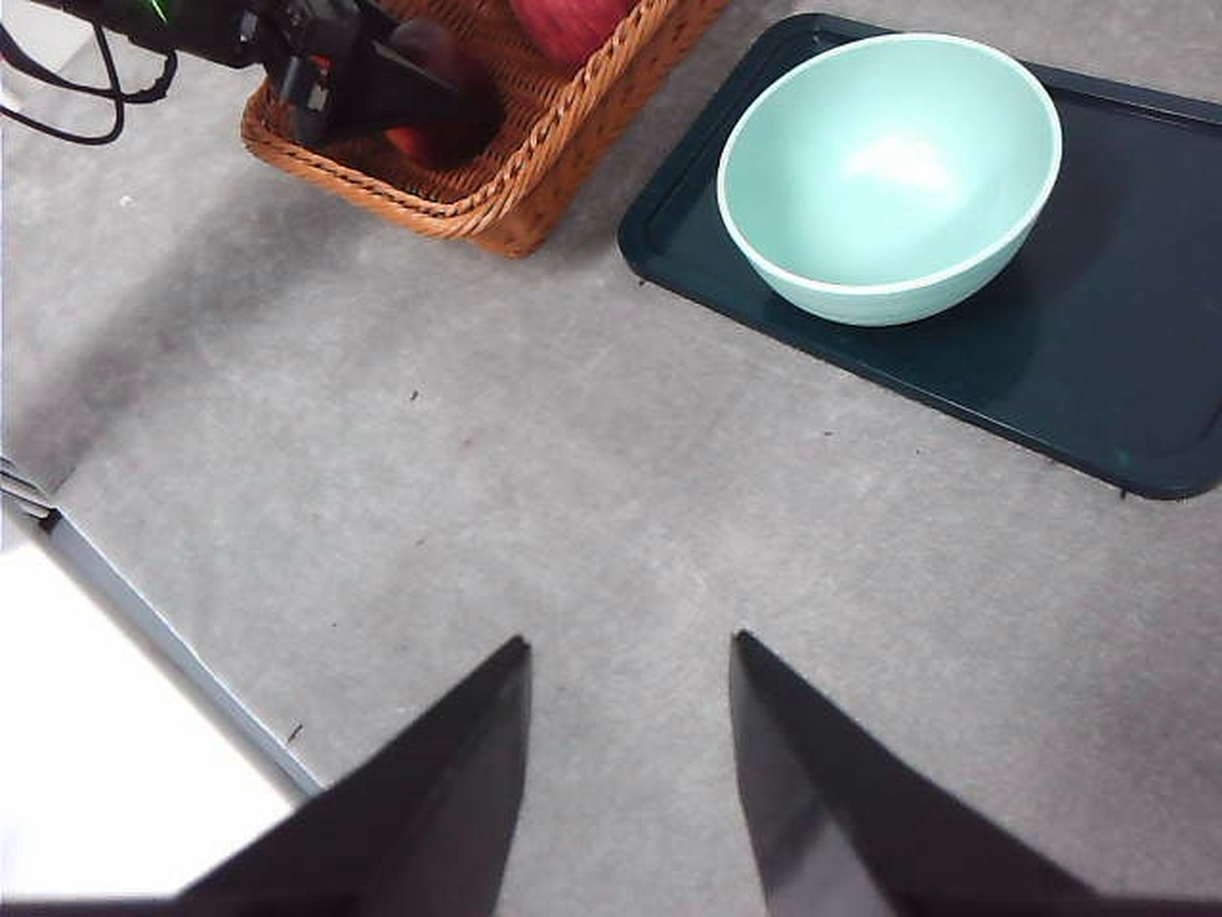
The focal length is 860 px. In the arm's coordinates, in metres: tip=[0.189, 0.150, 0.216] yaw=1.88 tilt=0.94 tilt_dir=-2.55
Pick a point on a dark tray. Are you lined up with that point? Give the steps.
Dark tray: at (1083, 354)
Where the gripper would land if lowered straight down: (831, 827)
Offset right in the image ≈ 0.110 m
Offset up in the image ≈ 0.157 m
Image right, in the arm's axes = (cos(yaw), sin(yaw)) = (cos(1.88), sin(1.88)) = (-0.304, 0.953)
Image up, in the arm's axes = (-sin(yaw), cos(yaw)) = (-0.953, -0.304)
Move = offset right × image right + offset up × image up = 0.110 × (-0.304, 0.953) + 0.157 × (-0.953, -0.304) = (-0.183, 0.057) m
Goal = tip + move = (0.189, 0.150) + (-0.183, 0.057) = (0.006, 0.207) m
Distance to move = √((-0.183)² + 0.057²) = 0.192 m
Lined up (within 0.02 m)? 0.192 ≥ 0.02, so no
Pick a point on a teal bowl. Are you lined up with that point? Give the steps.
Teal bowl: at (888, 172)
Where the gripper would land if lowered straight down: (831, 827)
Offset right in the image ≈ 0.056 m
Offset up in the image ≈ 0.256 m
Image right, in the arm's axes = (cos(yaw), sin(yaw)) = (cos(1.88), sin(1.88)) = (-0.304, 0.953)
Image up, in the arm's axes = (-sin(yaw), cos(yaw)) = (-0.953, -0.304)
Move = offset right × image right + offset up × image up = 0.056 × (-0.304, 0.953) + 0.256 × (-0.953, -0.304) = (-0.261, -0.024) m
Goal = tip + move = (0.189, 0.150) + (-0.261, -0.024) = (-0.072, 0.126) m
Distance to move = √((-0.261)² + (-0.024)²) = 0.262 m
Lined up (within 0.02 m)? 0.262 ≥ 0.02, so no
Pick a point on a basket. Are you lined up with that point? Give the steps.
Basket: at (503, 201)
Where the gripper would land if lowered straight down: (831, 827)
Offset right in the image ≈ -0.100 m
Offset up in the image ≈ 0.239 m
Image right, in the arm's axes = (cos(yaw), sin(yaw)) = (cos(1.88), sin(1.88)) = (-0.304, 0.953)
Image up, in the arm's axes = (-sin(yaw), cos(yaw)) = (-0.953, -0.304)
Move = offset right × image right + offset up × image up = -0.100 × (-0.304, 0.953) + 0.239 × (-0.953, -0.304) = (-0.197, -0.168) m
Goal = tip + move = (0.189, 0.150) + (-0.197, -0.168) = (-0.008, -0.018) m
Distance to move = √((-0.197)² + (-0.168)²) = 0.259 m
Lined up (within 0.02 m)? 0.259 ≥ 0.02, so no
